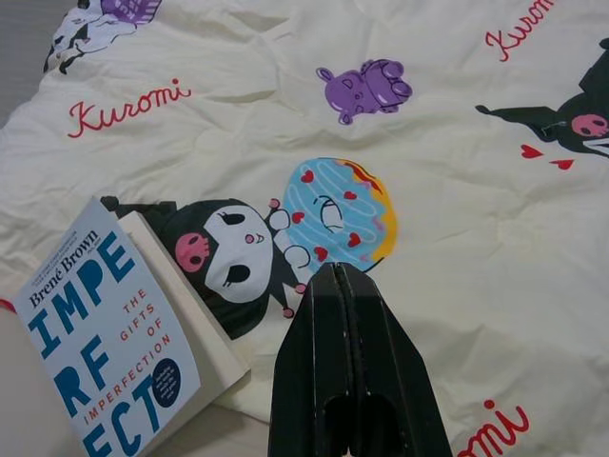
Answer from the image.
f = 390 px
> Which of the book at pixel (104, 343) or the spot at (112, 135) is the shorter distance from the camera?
book at pixel (104, 343)
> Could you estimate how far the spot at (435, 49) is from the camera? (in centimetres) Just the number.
50.9
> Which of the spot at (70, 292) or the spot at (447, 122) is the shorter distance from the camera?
spot at (70, 292)
